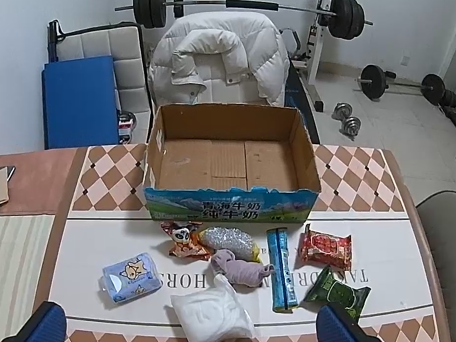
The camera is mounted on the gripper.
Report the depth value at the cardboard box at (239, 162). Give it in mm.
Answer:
The cardboard box at (239, 162) sits about 689 mm away.
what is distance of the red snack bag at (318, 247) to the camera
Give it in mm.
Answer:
I'd say 537 mm.
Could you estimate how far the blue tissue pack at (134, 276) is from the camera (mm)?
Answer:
Around 530 mm.
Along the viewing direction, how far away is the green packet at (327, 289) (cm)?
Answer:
That's 48.0 cm.
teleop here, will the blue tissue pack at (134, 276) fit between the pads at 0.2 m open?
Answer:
yes
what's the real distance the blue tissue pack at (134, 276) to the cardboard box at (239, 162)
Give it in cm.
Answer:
It comes to 35.0 cm.
